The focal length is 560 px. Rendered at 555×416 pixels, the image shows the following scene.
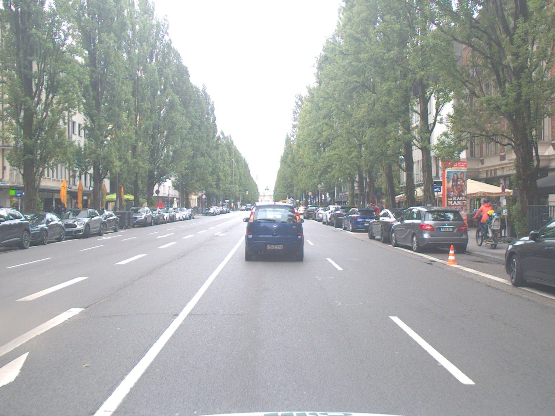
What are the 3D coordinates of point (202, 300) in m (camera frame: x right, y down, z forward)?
(-1.23, 1.45, 9.22)

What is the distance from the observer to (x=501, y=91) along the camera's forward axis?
76.2ft

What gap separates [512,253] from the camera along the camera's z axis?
37.7ft

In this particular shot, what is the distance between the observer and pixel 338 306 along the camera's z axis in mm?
8756

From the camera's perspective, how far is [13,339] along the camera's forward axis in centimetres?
652

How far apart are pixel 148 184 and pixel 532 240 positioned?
67945 mm

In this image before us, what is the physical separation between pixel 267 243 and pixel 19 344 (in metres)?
9.18

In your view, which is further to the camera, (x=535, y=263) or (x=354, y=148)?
(x=354, y=148)

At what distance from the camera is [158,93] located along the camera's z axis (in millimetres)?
68241

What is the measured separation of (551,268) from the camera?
9959 mm

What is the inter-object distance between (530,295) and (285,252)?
686 cm

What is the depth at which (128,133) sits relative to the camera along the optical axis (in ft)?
200

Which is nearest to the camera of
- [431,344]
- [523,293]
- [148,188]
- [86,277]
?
[431,344]

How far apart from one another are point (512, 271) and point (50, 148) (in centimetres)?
3294

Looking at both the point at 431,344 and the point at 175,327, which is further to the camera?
the point at 175,327

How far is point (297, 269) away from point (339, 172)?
4474 centimetres

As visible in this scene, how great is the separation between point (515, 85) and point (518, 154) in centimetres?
261

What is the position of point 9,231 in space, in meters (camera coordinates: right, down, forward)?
(-10.34, 0.87, 21.66)

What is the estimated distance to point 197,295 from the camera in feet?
31.4

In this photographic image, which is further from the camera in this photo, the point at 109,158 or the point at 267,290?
the point at 109,158

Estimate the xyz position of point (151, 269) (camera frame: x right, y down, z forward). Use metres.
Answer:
(-3.05, 1.44, 13.60)

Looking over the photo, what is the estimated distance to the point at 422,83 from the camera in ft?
118

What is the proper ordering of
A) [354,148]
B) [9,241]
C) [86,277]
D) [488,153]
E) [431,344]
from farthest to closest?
[354,148] → [488,153] → [9,241] → [86,277] → [431,344]
